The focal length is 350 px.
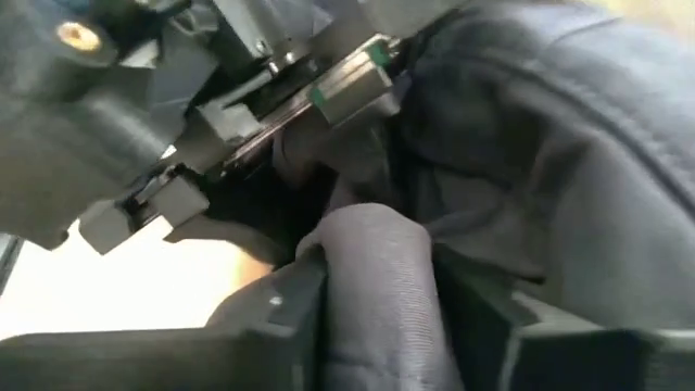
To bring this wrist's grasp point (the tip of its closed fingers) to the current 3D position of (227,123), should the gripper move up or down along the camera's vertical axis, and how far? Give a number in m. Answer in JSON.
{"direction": "up", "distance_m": 0.038}

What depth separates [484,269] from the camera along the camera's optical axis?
0.085 meters

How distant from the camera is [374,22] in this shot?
0.337ft

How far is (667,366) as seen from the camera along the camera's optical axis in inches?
1.45

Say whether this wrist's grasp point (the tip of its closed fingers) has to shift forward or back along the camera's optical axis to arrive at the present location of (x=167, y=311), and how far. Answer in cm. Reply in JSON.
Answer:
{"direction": "forward", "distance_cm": 9.8}

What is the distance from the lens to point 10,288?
282 millimetres

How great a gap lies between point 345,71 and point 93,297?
244 mm

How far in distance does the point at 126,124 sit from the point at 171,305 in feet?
0.541

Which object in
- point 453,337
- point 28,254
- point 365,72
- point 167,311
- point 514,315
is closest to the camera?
point 514,315

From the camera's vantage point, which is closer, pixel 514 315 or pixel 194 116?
pixel 514 315

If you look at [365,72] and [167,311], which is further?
[167,311]

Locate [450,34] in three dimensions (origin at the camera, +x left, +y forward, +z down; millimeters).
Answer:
(-28, 100, -46)

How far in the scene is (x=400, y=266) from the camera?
0.083 m

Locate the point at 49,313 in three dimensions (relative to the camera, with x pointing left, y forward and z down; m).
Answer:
(0.213, 0.246, 0.082)

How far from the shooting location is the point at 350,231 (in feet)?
0.294

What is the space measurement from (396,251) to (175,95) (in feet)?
0.207

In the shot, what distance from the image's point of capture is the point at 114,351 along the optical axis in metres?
0.035

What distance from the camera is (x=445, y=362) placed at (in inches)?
3.05

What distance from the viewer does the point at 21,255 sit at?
306 mm

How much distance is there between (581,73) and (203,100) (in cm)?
9.6

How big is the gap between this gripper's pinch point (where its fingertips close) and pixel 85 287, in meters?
0.248

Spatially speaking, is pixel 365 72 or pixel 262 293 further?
pixel 365 72

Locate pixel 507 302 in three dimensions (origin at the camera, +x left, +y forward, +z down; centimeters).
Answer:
(-3.0, 6.8, 2.0)

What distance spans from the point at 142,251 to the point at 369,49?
0.742 ft

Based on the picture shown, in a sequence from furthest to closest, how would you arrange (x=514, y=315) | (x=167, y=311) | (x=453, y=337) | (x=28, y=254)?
(x=28, y=254) → (x=167, y=311) → (x=453, y=337) → (x=514, y=315)

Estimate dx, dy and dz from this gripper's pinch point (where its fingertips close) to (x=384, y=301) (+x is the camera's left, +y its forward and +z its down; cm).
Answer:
(0.3, -3.0, 0.5)

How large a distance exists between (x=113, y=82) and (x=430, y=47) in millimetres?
81
